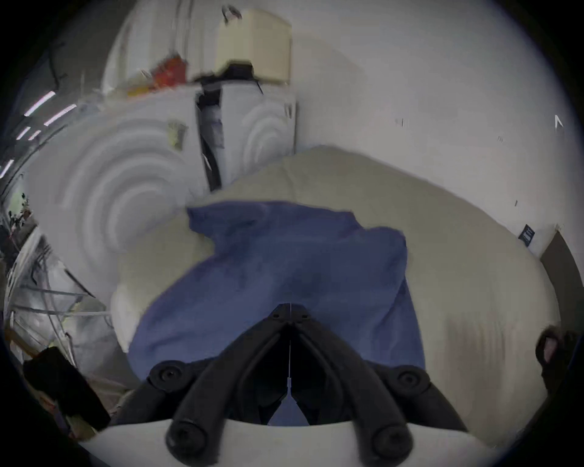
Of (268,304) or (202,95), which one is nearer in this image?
(268,304)

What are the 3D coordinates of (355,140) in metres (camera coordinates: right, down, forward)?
(0.376, -0.560, 0.895)

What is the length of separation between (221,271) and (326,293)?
0.17m

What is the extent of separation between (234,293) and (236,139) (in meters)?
0.58

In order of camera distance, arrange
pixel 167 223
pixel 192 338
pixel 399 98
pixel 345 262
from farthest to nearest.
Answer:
pixel 399 98 → pixel 167 223 → pixel 345 262 → pixel 192 338

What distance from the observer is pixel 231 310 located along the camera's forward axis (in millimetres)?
209

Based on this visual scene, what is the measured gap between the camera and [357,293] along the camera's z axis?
0.787 feet

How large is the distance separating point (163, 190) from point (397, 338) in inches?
25.03

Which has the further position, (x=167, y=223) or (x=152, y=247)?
(x=167, y=223)

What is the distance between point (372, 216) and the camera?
1.341 feet

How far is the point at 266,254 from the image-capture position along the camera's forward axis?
11.49 inches

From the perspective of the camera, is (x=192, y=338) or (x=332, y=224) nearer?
(x=192, y=338)

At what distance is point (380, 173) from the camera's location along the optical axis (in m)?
0.68

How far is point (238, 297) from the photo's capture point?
8.89 inches

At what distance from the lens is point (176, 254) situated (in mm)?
284

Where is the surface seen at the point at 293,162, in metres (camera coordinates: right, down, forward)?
(0.003, -0.289, 0.661)

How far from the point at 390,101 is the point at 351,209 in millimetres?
790

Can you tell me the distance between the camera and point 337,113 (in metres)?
0.85

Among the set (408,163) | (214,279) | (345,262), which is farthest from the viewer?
(408,163)

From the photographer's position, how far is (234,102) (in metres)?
0.48

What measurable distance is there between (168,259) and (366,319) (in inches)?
14.02

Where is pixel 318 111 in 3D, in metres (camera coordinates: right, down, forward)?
(0.162, -0.765, 0.890)

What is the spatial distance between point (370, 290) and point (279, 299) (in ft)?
0.46
